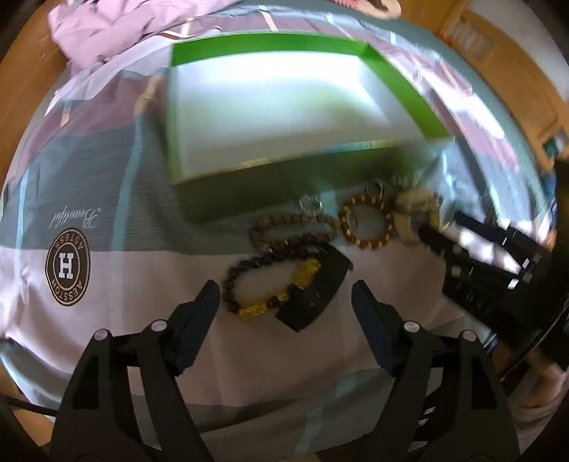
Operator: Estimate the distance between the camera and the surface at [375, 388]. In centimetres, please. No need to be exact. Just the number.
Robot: 14
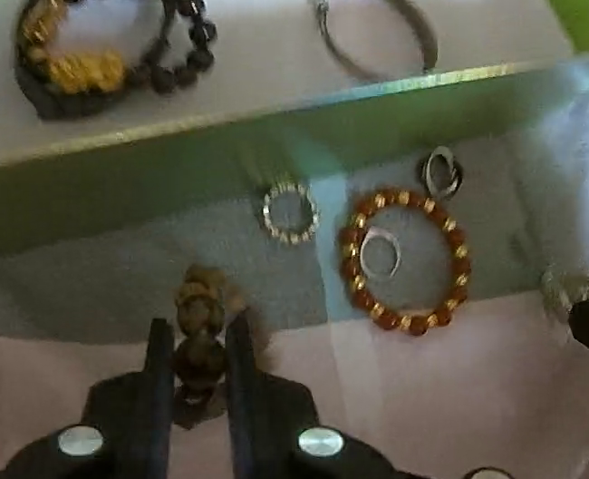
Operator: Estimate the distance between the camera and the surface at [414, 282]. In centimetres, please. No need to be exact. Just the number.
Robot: 21
